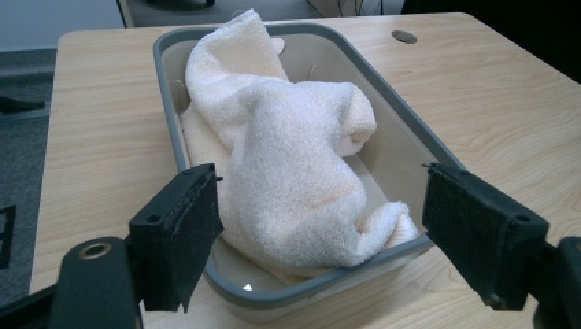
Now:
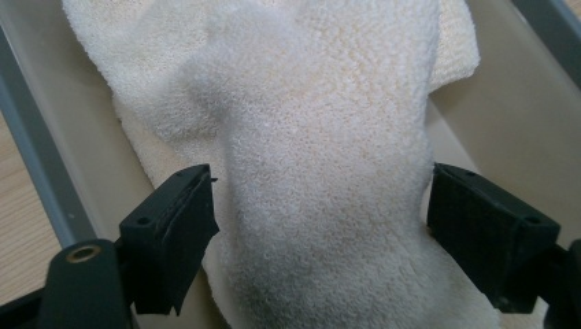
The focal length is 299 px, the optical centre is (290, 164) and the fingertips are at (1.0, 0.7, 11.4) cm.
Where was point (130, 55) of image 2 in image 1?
[212, 90]
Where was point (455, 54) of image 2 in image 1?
[362, 115]
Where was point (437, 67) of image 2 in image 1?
[353, 119]
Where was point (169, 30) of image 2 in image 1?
[233, 85]
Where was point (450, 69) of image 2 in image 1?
[359, 121]
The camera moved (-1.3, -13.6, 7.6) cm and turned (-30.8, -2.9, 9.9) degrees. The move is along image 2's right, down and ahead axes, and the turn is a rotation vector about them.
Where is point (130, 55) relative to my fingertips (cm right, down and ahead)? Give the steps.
In image 1: (212, 90)
Lens distortion: small
With the camera's turn undone = (212, 90) rotated by (30.8, 2.9, -9.9) degrees = (172, -106)
Shift in y = -106 - 55 = -161 px
Pixels from centre = -106 - 164 = -270 px
Depth = (focal length * move down - pixels from centre * move ahead) / shift = (299 * (-13.6) - (-270) * 7.6) / (-161) = (-4066.4 - (-2052)) / (-161) = -2014.4 / (-161) = 12.5 cm
Right of the camera = (x - centre x) * depth / focal length = (130 - 290) * 12.5 / 299 = -6.7 cm
Down from the camera = (y - centre y) * depth / focal length = (55 - 164) * 12.5 / 299 = -4.6 cm
Offset = (right, down, depth) - fingertips = (-6.7, -4.6, 12.5) - (1.0, 0.7, 11.4) = (-7.7, -5.3, 1.1) cm
Between the fingers? no
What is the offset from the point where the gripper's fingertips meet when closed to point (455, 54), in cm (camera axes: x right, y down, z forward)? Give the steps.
In image 1: (362, 115)
Lens distortion: small
With the camera's turn undone = (362, 115) rotated by (30.8, 2.9, -9.9) degrees = (374, -109)
Shift in y = -109 - 54 = -163 px
Pixels from centre = -109 - 164 = -273 px
Depth = (focal length * move down - pixels from centre * move ahead) / shift = (299 * (-13.6) - (-273) * 7.6) / (-163) = (-4066.4 - (-2074.8)) / (-163) = -1991.6 / (-163) = 12.2 cm
Right of the camera = (x - centre x) * depth / focal length = (455 - 290) * 12.2 / 299 = 6.7 cm
Down from the camera = (y - centre y) * depth / focal length = (54 - 164) * 12.2 / 299 = -4.5 cm
Offset = (right, down, depth) - fingertips = (6.7, -4.5, 12.2) - (1.0, 0.7, 11.4) = (5.7, -5.2, 0.8) cm
Between the fingers? no
